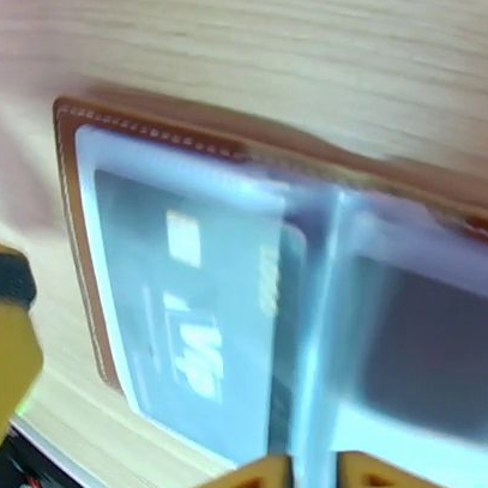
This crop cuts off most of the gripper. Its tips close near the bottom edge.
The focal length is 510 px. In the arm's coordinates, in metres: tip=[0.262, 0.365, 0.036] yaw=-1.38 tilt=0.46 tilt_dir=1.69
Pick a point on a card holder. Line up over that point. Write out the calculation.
Card holder: pixel (405, 325)
Going straight down, the gripper lands at: (354, 413)
Gap right in the picture ~ 0.008 m
Gap up in the picture ~ 0.026 m
Picture right, in the arm's axes = (cos(yaw), sin(yaw)) = (cos(-1.38), sin(-1.38)) = (0.190, -0.982)
Picture up, in the arm's axes = (-sin(yaw), cos(yaw)) = (0.982, 0.190)
Move = gap right * picture right + gap up * picture up = 0.008 * (0.190, -0.982) + 0.026 * (0.982, 0.190) = (0.027, -0.003) m
Target = tip + move = (0.262, 0.365) + (0.027, -0.003) = (0.289, 0.362) m
Distance to move = sqrt(0.027**2 + (-0.003)**2) = 0.027 m
Lined up before the move (within 0.02 m)? 0.027 >= 0.02, so no
